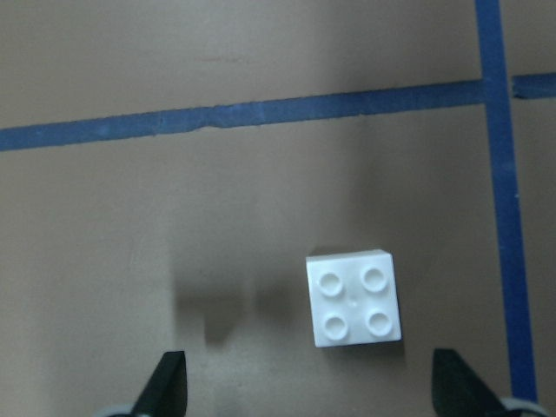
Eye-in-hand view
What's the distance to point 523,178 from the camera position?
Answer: About 6.7 inches
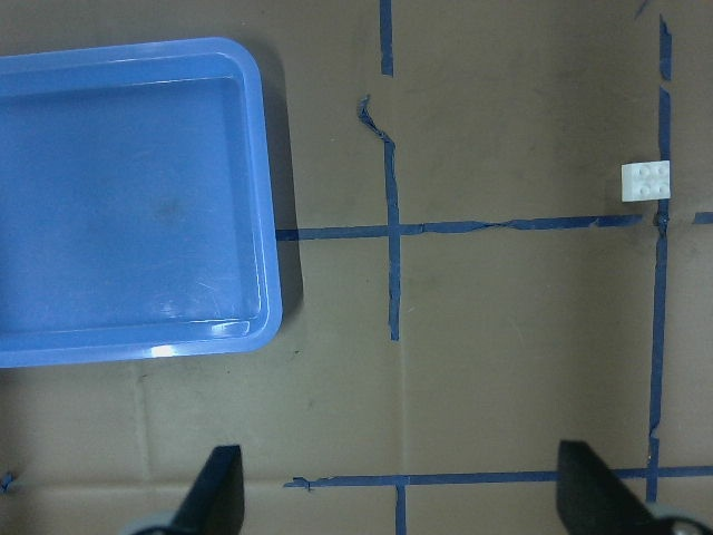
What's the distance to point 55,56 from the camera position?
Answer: About 16.7 inches
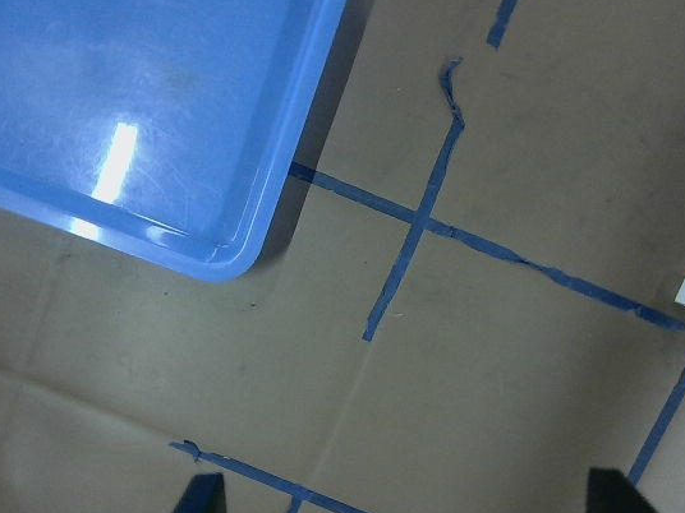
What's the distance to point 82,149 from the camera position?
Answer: About 17.9 inches
